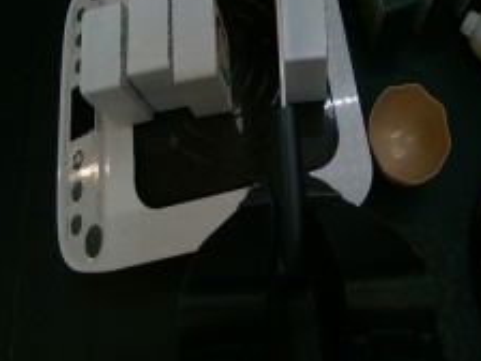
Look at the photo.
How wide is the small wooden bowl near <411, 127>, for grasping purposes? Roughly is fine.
About 4 cm.
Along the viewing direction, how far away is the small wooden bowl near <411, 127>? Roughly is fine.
About 20 cm.
